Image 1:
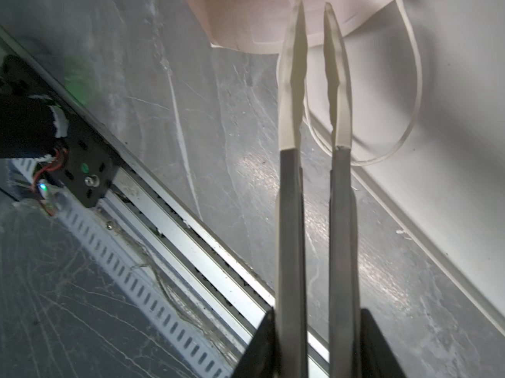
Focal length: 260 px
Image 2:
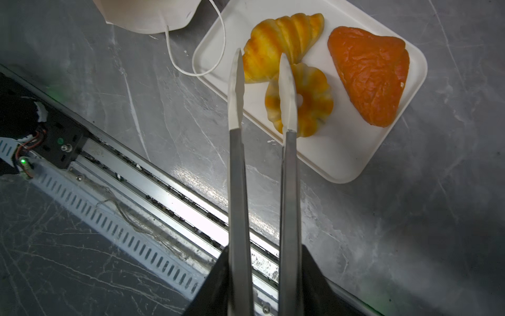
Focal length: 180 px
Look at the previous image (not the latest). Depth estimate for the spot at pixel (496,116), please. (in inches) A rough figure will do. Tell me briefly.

Maybe 6 in.

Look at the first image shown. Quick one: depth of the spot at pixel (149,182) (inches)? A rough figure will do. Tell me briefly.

Approximately 13 in.

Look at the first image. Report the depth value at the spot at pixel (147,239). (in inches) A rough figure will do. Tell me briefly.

That's 13 in.

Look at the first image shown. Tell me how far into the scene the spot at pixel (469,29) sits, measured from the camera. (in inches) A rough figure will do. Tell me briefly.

Roughly 6 in from the viewpoint.

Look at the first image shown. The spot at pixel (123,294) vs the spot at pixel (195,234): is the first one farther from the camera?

yep

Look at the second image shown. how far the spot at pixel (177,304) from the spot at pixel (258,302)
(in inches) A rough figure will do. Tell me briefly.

5 in

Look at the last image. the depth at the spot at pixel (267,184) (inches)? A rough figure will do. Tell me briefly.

Maybe 11 in.

